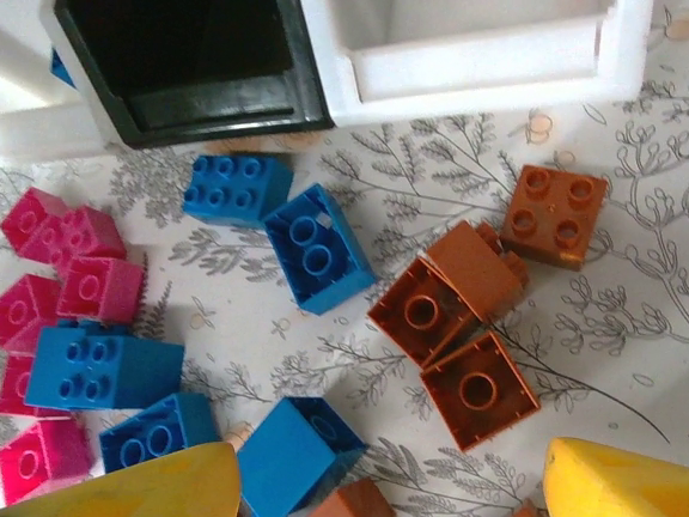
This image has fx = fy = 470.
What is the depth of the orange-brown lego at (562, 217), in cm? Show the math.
Actual size ≈ 3.1 cm
Edge pixels: (511, 202), (594, 227)
Size in the image = √((594 − 511)² + (227 − 202)²) = 87 px
Depth = focal length × actual size ÷ size in the image = 470 × 3.1 ÷ 87 = 16.7 cm
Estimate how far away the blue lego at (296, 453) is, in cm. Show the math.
Actual size ≈ 4.8 cm
Edge pixels: (245, 502), (338, 415)
Size in the image = √((338 − 245)² + (502 − 415)²) = 127 px
Depth = focal length × actual size ÷ size in the image = 470 × 4.8 ÷ 127 = 17.8 cm
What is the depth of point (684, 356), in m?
0.165
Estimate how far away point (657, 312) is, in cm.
17.1
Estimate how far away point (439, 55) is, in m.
0.182
